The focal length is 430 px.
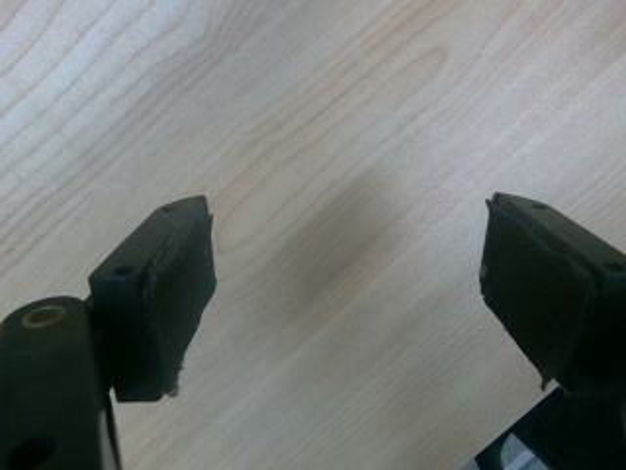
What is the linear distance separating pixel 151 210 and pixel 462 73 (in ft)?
0.389

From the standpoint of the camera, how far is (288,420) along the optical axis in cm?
16.5

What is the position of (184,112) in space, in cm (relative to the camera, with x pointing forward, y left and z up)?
(14.5, 4.4, 4.2)

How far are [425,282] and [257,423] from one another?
85 millimetres

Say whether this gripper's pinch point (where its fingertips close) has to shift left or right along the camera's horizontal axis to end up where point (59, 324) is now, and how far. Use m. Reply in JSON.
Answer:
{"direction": "left", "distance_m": 0.048}

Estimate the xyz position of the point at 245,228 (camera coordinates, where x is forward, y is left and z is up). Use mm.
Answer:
(153, 24, 2)

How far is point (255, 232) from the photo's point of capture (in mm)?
153

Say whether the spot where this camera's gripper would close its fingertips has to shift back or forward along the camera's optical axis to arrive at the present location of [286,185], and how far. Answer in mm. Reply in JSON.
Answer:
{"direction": "forward", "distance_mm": 43}

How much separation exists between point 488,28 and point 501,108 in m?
0.027

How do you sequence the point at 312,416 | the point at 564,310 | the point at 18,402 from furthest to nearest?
1. the point at 312,416
2. the point at 564,310
3. the point at 18,402

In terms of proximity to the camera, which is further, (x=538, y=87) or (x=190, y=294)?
(x=538, y=87)

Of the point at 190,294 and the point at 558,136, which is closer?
the point at 190,294

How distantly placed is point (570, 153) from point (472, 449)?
0.121 metres

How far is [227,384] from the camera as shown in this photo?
162 millimetres

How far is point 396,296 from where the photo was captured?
0.518 feet

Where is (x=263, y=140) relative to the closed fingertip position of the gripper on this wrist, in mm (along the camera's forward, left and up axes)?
(40, 24, 28)

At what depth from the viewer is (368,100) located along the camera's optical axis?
0.146 m

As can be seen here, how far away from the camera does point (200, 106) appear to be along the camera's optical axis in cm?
14.5

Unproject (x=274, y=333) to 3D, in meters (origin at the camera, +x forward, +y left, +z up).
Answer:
(0.159, 0.014, -0.037)

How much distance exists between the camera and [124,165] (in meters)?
0.148

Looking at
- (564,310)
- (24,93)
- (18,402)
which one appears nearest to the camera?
(18,402)

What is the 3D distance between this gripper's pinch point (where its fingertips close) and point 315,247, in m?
0.048

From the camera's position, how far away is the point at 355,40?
0.469ft

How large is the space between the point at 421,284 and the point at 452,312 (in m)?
0.017

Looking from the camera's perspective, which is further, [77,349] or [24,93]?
[24,93]

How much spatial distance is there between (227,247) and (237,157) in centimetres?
3.2

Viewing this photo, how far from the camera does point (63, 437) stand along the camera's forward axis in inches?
1.95
